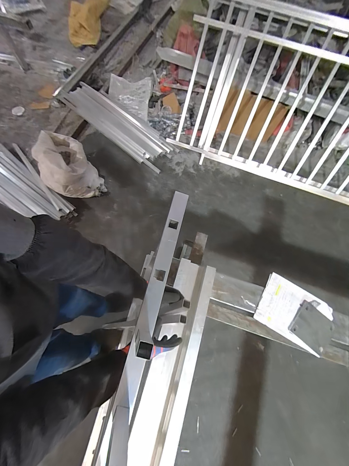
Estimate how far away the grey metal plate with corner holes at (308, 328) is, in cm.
76.8
